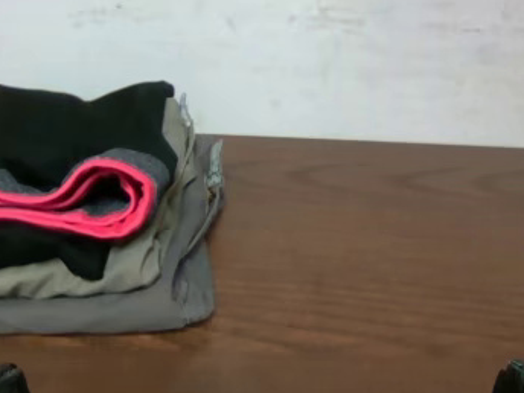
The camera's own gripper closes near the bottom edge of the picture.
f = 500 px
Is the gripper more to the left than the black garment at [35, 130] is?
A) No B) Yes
A
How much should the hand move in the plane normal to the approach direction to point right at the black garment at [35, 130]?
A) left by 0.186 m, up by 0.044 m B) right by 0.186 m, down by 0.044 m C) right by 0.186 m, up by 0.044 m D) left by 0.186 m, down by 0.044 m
D
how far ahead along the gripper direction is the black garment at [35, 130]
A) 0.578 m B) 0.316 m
B
